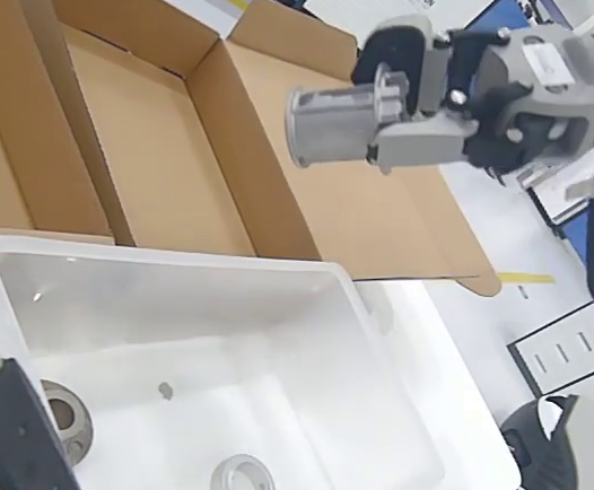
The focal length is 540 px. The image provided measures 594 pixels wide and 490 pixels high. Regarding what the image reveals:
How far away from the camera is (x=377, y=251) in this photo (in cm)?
61.6

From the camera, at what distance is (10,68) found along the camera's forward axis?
0.401 meters

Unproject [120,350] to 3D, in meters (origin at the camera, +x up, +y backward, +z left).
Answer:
(-0.073, -0.376, 0.126)

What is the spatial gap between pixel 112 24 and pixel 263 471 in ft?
1.473

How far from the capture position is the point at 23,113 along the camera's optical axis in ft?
1.278

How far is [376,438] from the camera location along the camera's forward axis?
42.5 cm

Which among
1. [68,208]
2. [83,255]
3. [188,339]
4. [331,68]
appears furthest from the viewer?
[331,68]

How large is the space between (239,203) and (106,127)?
5.79 inches

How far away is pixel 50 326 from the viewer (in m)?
0.318

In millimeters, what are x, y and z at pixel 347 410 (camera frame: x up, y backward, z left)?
(-137, -442, -43)

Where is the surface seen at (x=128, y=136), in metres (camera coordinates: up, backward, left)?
(0.100, -0.531, 0.157)

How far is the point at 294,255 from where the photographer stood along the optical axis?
1.757ft

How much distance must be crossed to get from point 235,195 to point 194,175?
1.83 inches

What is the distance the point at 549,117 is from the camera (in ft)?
0.979

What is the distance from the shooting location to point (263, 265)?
1.284 feet

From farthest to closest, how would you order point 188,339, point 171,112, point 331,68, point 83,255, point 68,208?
1. point 331,68
2. point 171,112
3. point 188,339
4. point 68,208
5. point 83,255

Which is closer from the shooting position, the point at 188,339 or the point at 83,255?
the point at 83,255

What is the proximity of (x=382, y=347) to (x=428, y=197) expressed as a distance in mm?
347

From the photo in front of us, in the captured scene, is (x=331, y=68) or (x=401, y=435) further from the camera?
(x=331, y=68)

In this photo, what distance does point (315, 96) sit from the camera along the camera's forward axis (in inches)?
13.00

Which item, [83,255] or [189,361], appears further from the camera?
[189,361]

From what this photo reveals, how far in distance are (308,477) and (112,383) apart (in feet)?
0.624

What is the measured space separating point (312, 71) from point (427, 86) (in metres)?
0.430
